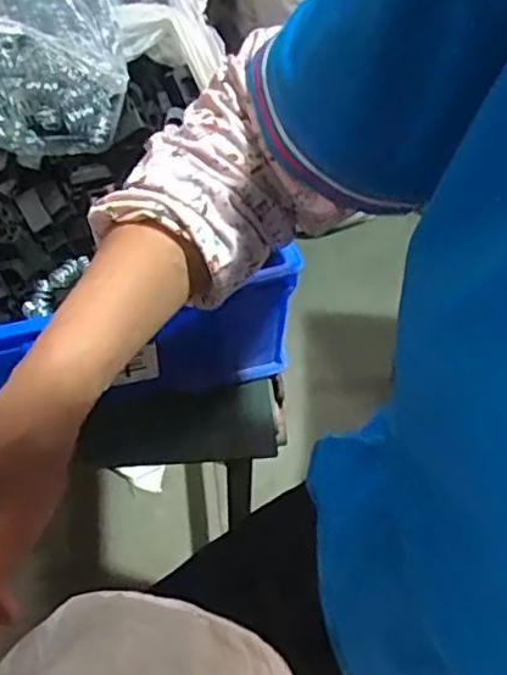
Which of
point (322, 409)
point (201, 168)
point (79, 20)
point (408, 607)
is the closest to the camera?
point (201, 168)

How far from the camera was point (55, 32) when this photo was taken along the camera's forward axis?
55.6cm

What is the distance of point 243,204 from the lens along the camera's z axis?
358mm

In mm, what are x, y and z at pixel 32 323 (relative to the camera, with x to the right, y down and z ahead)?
(-163, -10, 508)

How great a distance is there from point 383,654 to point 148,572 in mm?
997

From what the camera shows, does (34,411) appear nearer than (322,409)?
Yes

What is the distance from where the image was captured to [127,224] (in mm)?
343

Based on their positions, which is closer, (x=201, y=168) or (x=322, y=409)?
(x=201, y=168)

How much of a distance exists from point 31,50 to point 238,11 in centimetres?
198.6

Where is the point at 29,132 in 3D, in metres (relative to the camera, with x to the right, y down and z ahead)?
(-0.190, -0.174, 0.585)

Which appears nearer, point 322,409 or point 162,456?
point 162,456

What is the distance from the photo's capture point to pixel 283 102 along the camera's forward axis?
0.33m

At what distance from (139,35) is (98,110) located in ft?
0.29

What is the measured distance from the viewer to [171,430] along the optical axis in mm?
625

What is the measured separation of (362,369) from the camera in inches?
65.86

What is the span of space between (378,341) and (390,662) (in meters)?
1.33

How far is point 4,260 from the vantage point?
59.0 centimetres

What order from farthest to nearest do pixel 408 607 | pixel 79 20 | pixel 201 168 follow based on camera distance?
1. pixel 79 20
2. pixel 408 607
3. pixel 201 168

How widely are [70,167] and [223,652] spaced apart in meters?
0.42

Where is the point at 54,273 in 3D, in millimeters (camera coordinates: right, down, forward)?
(-175, -56, 607)

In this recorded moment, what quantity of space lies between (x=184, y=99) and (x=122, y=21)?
9.3 cm

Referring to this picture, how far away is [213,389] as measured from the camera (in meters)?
0.65

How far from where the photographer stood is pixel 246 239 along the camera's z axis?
1.185ft
